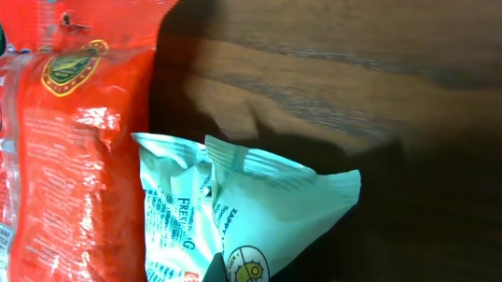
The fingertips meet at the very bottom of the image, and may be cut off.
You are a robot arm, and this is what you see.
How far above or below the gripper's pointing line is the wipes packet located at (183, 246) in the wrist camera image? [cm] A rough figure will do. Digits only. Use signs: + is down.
-1
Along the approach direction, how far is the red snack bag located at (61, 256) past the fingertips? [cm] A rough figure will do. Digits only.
2
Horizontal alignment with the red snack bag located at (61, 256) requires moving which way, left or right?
left
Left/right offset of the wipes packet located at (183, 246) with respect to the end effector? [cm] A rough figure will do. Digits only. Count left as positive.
2
